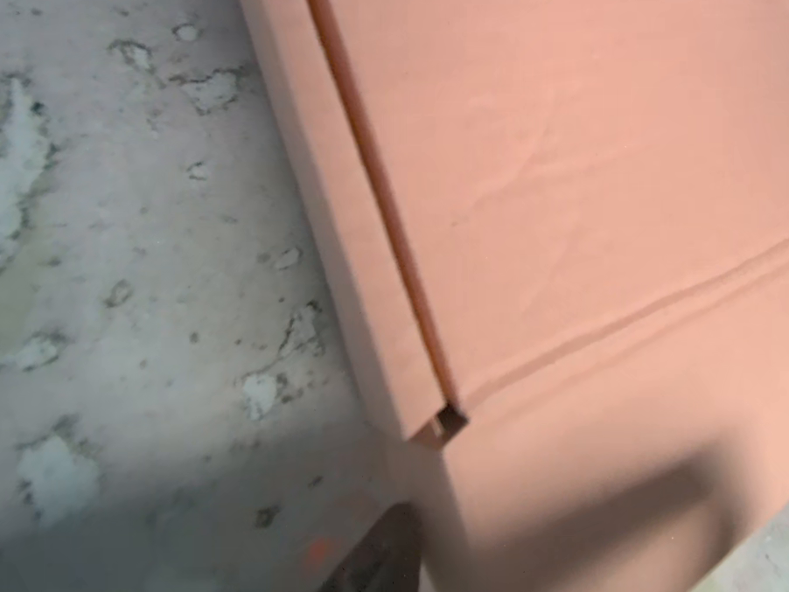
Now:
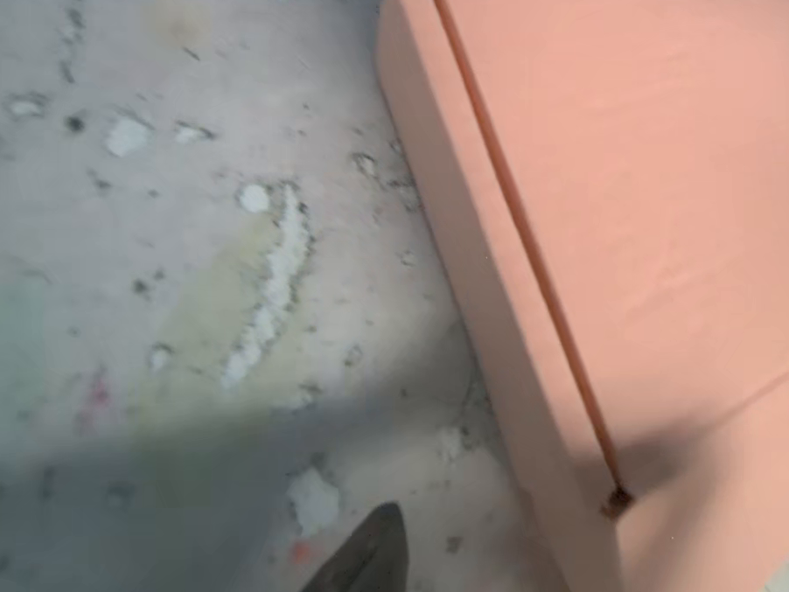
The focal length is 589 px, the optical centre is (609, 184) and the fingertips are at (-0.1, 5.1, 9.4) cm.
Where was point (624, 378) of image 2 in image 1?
[467, 273]
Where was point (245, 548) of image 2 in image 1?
out of view
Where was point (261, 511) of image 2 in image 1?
out of view
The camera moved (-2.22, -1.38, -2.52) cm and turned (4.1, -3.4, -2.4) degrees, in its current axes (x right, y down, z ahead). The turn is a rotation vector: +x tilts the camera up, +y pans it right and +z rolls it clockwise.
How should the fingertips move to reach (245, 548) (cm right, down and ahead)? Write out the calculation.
Same point in image 1: out of view, so can't triangulate
Depth: about 11.0 cm
Right of the camera: about -6.8 cm
Down from the camera: about 6.3 cm
Offset = (right, down, depth) - fingertips = (-6.8, 6.3, 11.0) - (-0.1, 5.1, 9.4) = (-6.7, 1.2, 1.6) cm
If I closed now, would that point be between the fingertips? no
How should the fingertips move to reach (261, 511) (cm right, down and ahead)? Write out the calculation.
Same point in image 1: out of view, so can't triangulate
Depth: about 11.3 cm
Right of the camera: about -6.7 cm
Down from the camera: about 5.8 cm
Offset = (right, down, depth) - fingertips = (-6.7, 5.8, 11.3) - (-0.1, 5.1, 9.4) = (-6.6, 0.7, 1.9) cm
If I closed now, would that point be between the fingertips? no
